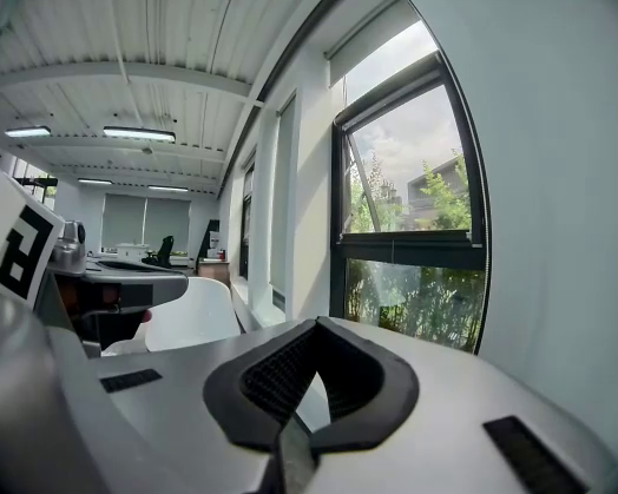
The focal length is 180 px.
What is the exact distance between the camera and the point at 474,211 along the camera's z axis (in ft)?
1.423

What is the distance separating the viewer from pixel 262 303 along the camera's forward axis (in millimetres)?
1748

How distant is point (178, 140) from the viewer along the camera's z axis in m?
2.584

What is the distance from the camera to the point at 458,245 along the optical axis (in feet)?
1.622

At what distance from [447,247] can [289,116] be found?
1.683 meters

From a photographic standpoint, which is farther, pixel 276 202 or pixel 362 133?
pixel 276 202

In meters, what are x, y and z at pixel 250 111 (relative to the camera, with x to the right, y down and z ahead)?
(-0.734, -1.630, 1.782)

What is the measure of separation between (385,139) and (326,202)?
1.612 feet

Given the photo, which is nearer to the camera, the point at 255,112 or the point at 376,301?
the point at 376,301

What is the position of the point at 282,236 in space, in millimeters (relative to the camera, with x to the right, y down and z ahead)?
(-229, -90, 1531)

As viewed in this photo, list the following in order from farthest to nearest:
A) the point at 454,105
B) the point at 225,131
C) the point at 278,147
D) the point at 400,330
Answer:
the point at 225,131 > the point at 278,147 > the point at 400,330 > the point at 454,105

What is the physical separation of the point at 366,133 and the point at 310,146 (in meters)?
0.367

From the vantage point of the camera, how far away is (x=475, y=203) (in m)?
0.429

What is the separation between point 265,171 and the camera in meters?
1.708

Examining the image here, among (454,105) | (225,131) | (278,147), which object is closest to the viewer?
(454,105)

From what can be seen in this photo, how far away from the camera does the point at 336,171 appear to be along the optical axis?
3.262 feet

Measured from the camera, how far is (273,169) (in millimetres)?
1738

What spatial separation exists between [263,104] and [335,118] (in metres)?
1.253

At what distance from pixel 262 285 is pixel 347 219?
1.127 metres

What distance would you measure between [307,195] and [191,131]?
294.1 cm

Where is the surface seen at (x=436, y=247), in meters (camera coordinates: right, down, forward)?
(0.464, 0.007, 0.564)

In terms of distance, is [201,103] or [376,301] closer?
[376,301]

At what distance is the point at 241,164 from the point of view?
2972 mm
